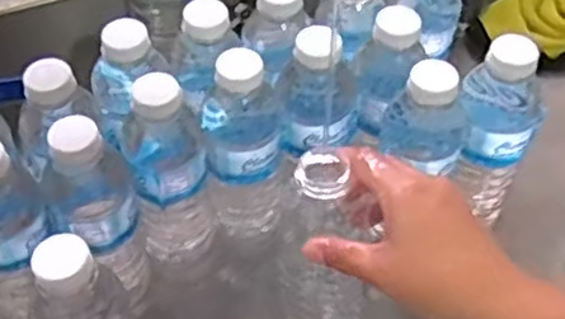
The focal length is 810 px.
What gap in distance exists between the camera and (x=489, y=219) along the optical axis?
0.659 metres

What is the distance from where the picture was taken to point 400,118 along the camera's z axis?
580 mm

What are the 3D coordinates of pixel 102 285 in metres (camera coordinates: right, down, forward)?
(-0.102, 0.071, 0.451)

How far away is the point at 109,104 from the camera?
1.884ft

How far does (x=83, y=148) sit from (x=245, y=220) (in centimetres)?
18.8

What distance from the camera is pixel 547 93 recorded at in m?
0.784

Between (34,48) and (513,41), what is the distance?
45.9 cm

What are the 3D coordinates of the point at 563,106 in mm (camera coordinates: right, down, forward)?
(265, -50, 776)

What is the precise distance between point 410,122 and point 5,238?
0.940 feet

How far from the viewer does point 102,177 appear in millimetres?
523

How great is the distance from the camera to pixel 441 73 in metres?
0.522

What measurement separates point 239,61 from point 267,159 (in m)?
0.078

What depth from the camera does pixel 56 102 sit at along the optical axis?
524mm

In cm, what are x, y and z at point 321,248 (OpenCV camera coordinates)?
(2.3, 5.2, 47.4)

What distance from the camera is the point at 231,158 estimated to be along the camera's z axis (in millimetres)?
569

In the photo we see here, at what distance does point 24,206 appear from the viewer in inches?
20.11
